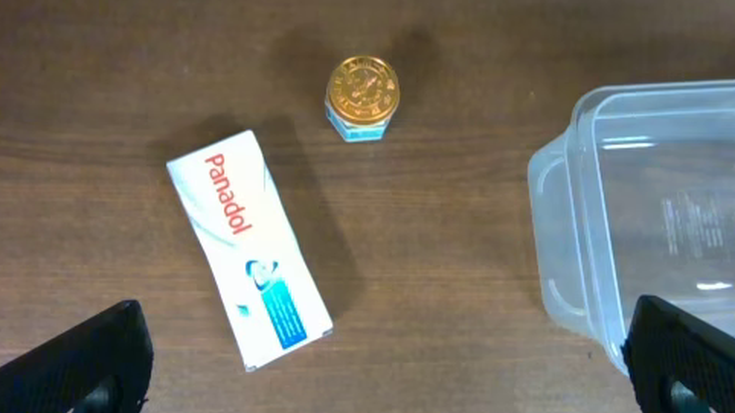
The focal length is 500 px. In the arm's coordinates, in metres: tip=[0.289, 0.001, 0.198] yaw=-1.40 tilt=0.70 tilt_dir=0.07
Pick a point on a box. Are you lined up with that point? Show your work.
Box: at (278, 316)
Spot straight below the gripper: (361, 288)
Offset right in the image ~ -0.044 m
Offset up in the image ~ -0.013 m
Image right, in the arm's axes = (cos(yaw), sin(yaw)) = (cos(-1.40), sin(-1.40)) = (0.170, -0.985)
Image up, in the arm's axes = (-sin(yaw), cos(yaw)) = (0.985, 0.170)
Move = offset right * image right + offset up * image up = -0.044 * (0.170, -0.985) + (-0.013) * (0.985, 0.170) = (-0.020, 0.041) m
New position = tip + move = (0.289, 0.001) + (-0.020, 0.041) = (0.269, 0.042) m
Distance to move = sqrt((-0.020)**2 + 0.041**2) = 0.046 m
Lined up (within 0.02 m)? 0.046 >= 0.02, so no
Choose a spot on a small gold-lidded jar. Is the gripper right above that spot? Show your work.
Small gold-lidded jar: at (363, 86)
Spot straight below the gripper: (361, 288)
Offset right in the image ~ -0.003 m
Offset up in the image ~ 0.109 m
Image right, in the arm's axes = (cos(yaw), sin(yaw)) = (cos(-1.40), sin(-1.40)) = (0.170, -0.985)
Image up, in the arm's axes = (-sin(yaw), cos(yaw)) = (0.985, 0.170)
Move = offset right * image right + offset up * image up = -0.003 * (0.170, -0.985) + 0.109 * (0.985, 0.170) = (0.107, 0.021) m
New position = tip + move = (0.289, 0.001) + (0.107, 0.021) = (0.396, 0.022) m
Distance to move = sqrt(0.107**2 + 0.021**2) = 0.109 m
Lined up (within 0.02 m)? 0.109 >= 0.02, so no
